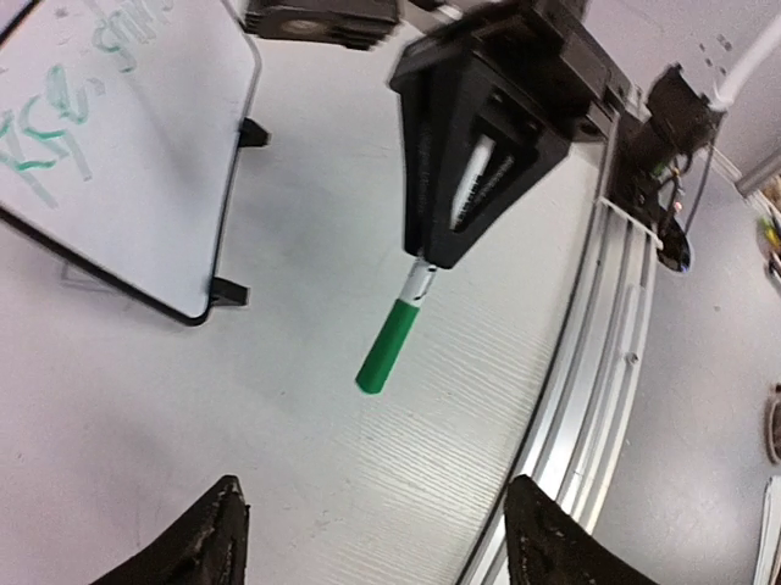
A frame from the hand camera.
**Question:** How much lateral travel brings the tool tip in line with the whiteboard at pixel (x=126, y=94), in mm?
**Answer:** 146 mm to the left.

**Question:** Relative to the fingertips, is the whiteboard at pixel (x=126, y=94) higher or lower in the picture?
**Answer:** Higher.

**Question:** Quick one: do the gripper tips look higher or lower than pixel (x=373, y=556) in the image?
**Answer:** Higher.

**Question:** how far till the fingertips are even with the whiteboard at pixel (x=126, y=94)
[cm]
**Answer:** 15.6 cm.

